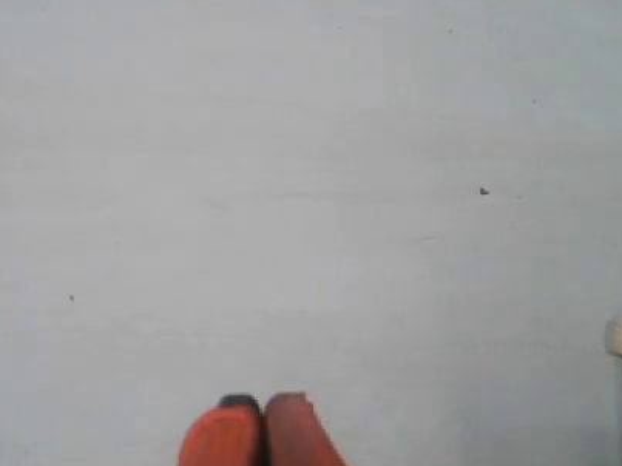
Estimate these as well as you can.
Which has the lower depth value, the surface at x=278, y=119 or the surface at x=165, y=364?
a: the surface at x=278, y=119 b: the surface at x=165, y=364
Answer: b
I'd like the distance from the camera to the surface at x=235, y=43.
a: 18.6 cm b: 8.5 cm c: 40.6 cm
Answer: c
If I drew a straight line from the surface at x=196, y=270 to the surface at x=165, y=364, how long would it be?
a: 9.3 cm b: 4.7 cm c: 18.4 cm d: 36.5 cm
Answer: b
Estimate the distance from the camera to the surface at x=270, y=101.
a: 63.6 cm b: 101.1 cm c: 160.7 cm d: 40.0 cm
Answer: d
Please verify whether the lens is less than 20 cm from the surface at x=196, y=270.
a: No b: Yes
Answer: a
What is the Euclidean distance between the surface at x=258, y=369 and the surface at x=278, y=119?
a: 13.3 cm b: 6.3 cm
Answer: a
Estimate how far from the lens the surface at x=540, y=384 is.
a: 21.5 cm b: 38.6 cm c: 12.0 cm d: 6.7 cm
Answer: b
